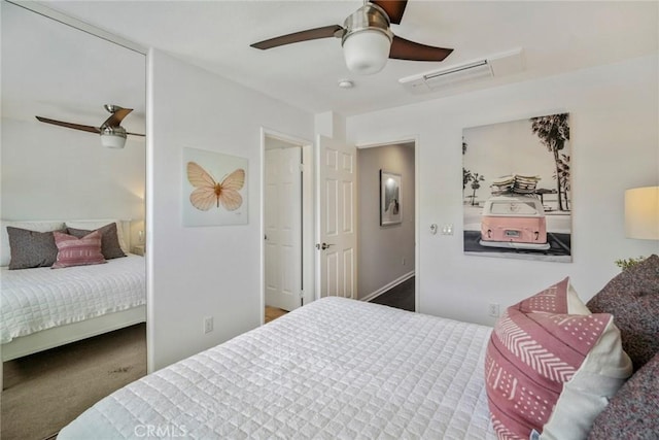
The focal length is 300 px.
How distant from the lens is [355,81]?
8.79ft

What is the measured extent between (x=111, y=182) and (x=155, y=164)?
300 mm

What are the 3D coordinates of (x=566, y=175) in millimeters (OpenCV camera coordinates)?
(1993, -372, 2512)

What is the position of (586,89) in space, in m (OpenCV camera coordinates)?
(2.12, -1.08, 2.46)

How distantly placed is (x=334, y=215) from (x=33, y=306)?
248cm

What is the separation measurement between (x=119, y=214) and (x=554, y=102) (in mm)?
3531

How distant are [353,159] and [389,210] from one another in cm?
148

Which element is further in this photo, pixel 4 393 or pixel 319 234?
pixel 319 234

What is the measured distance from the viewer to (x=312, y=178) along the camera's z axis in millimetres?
3463

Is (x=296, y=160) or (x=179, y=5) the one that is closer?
(x=179, y=5)

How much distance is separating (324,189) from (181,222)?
4.88 ft

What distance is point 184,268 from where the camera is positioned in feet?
7.57

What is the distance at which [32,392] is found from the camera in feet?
5.48

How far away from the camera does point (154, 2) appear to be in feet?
5.40

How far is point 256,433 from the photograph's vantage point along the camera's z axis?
894 mm

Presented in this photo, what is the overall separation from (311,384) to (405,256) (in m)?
4.49

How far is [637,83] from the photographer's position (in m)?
2.30

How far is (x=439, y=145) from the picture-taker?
10.2ft

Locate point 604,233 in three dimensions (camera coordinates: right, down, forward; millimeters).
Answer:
(2219, 108, 2410)

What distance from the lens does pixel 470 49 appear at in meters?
2.15

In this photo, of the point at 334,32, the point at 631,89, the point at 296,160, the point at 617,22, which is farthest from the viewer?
the point at 296,160

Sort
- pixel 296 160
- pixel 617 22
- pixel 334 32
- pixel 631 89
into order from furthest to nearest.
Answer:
1. pixel 296 160
2. pixel 631 89
3. pixel 617 22
4. pixel 334 32
